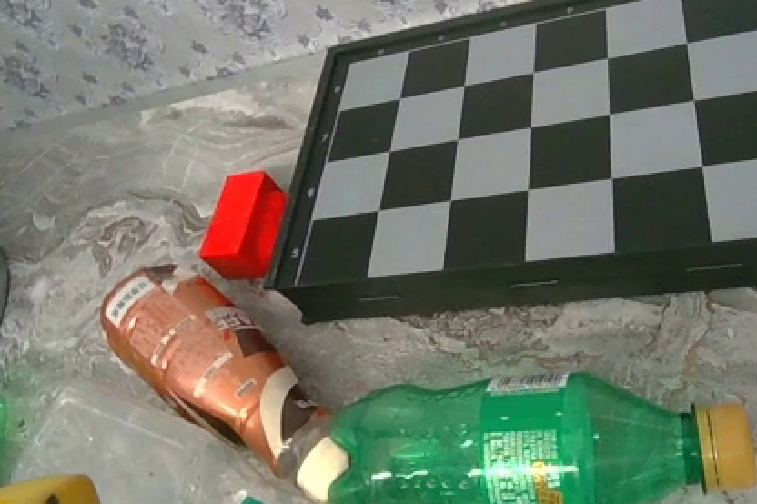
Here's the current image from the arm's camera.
Question: Which is nearer the right edge of the frame, the green bottle at pixel (537, 453) or the small red block at pixel (242, 235)?
Answer: The green bottle.

Question: If you convert top-origin pixel y to y-up coordinates using y' = height - y, which has the smaller y', the green bottle at pixel (537, 453) or the small red block at pixel (242, 235)?
Answer: The green bottle.

Question: Rebuilding this photo as paper cutout layers, should the small red block at pixel (242, 235) be placed behind the green bottle at pixel (537, 453)?
Answer: Yes.

